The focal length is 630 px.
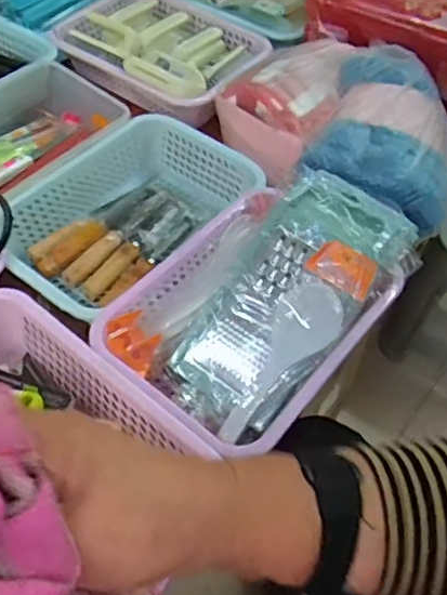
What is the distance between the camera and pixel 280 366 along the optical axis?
61.3 cm

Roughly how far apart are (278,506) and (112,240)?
22.21 inches

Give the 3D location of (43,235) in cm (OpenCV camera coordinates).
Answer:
(-22.1, -7.7, 77.7)

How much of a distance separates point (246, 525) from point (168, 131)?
65.9cm

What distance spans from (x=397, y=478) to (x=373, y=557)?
1.45 inches

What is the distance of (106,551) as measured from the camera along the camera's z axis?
24.2 centimetres

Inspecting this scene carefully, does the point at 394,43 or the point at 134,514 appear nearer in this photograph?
the point at 134,514

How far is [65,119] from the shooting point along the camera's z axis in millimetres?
935

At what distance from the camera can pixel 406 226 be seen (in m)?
0.665

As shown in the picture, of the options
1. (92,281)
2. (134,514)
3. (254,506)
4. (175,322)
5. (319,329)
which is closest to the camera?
(134,514)

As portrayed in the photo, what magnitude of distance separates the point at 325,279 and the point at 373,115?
26.5 cm

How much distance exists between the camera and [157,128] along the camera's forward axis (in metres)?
0.843

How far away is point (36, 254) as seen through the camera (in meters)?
0.756

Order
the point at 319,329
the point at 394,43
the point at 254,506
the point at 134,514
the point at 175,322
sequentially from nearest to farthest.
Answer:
the point at 134,514 → the point at 254,506 → the point at 319,329 → the point at 175,322 → the point at 394,43

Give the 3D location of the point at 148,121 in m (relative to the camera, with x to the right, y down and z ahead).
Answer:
(-0.100, -0.237, 0.837)

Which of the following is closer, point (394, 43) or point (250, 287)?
point (250, 287)

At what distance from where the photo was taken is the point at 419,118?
2.529 feet

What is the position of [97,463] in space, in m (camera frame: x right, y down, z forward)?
(-0.050, 0.067, 0.257)

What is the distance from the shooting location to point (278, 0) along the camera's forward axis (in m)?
0.987

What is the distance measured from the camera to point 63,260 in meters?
0.761

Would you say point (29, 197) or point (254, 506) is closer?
point (254, 506)

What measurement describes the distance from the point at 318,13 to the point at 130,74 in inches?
11.58

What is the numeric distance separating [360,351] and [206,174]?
1.781ft
